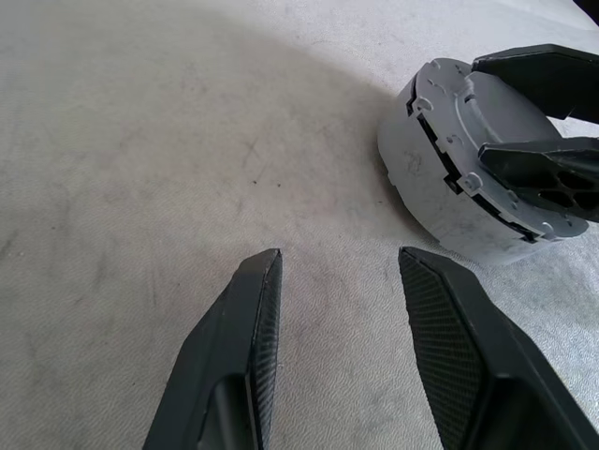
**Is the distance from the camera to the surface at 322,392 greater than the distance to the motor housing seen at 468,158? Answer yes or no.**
no

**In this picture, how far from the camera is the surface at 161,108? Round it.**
It's 0.13 m away.

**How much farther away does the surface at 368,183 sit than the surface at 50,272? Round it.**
That's about 0.06 m.

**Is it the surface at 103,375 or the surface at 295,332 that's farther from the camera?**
The surface at 295,332 is further away.

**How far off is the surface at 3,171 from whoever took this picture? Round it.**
Somewhere near 0.10 m.

